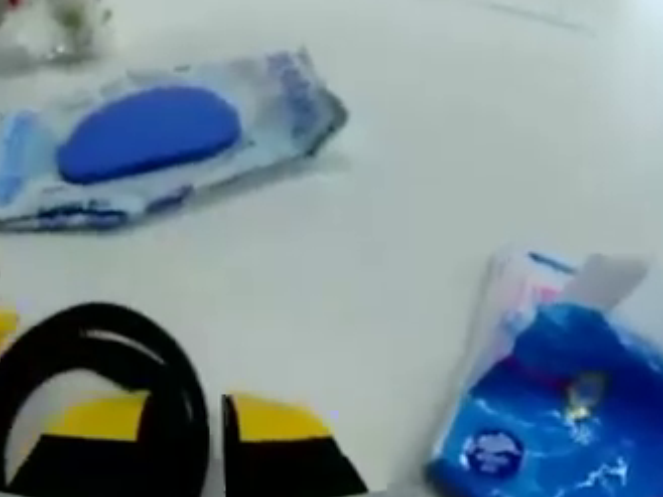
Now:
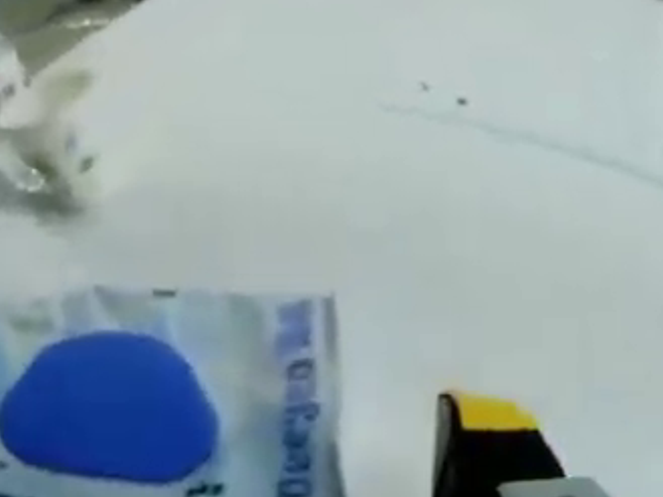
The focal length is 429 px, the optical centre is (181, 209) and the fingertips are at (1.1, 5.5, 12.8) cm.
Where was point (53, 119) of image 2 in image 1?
out of view
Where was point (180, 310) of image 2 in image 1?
[195, 74]
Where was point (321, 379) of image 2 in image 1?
[305, 72]
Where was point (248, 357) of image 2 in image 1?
[251, 82]
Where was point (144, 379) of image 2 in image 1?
[178, 104]
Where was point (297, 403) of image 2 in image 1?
[293, 85]
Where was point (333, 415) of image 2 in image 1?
[320, 82]
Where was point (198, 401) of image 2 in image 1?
[222, 105]
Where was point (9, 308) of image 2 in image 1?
[58, 100]
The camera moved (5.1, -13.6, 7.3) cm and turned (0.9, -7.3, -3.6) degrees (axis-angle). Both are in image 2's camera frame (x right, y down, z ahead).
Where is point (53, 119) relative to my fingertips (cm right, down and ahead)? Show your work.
Same point in image 1: out of view, so can't triangulate
Depth by eye ≈ 24.5 cm
Right of the camera ≈ -7.7 cm
Down from the camera ≈ -5.4 cm
From the fingertips = (right, down, depth) - fingertips = (-7.7, -5.4, 24.5) - (1.1, 5.5, 12.8) = (-8.8, -10.9, 11.7) cm
Would the fingertips close on that exact spot? no
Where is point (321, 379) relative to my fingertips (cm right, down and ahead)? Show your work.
Same point in image 1: (305, 72)
Lens distortion: too large to triangulate
Depth by eye ≈ 15.0 cm
Right of the camera ≈ 5.4 cm
Down from the camera ≈ 6.6 cm
From the fingertips = (right, down, depth) - fingertips = (5.4, 6.6, 15.0) - (1.1, 5.5, 12.8) = (4.3, 1.1, 2.2) cm
Would the fingertips close on that exact spot? no
